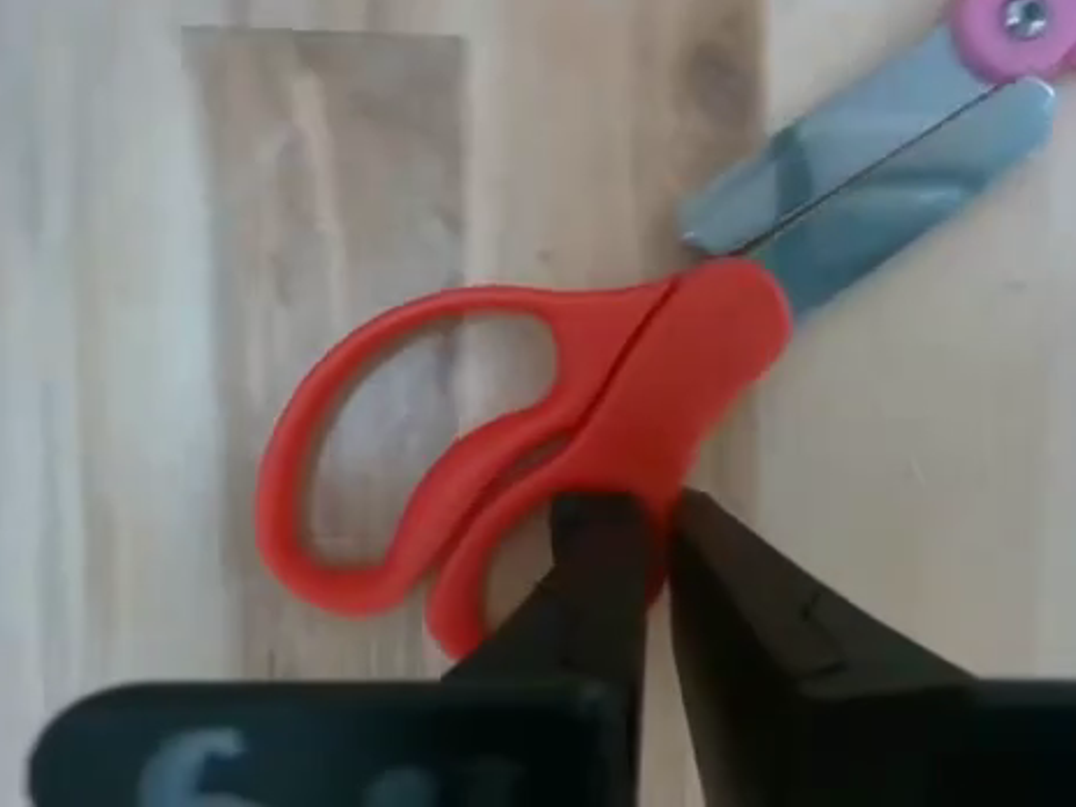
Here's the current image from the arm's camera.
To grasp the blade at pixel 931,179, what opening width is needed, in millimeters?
11mm.
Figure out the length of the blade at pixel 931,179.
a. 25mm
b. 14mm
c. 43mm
c.
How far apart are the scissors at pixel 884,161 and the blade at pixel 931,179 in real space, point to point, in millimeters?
7mm.
